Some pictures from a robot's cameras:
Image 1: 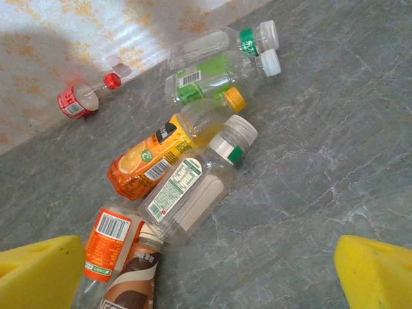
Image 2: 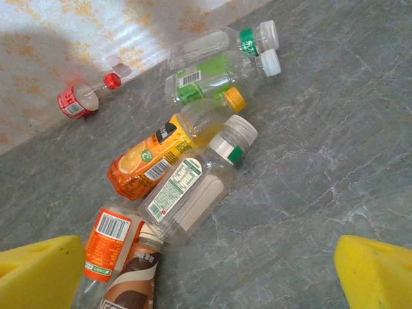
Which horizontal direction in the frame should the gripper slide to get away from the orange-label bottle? right
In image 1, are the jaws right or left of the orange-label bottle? right
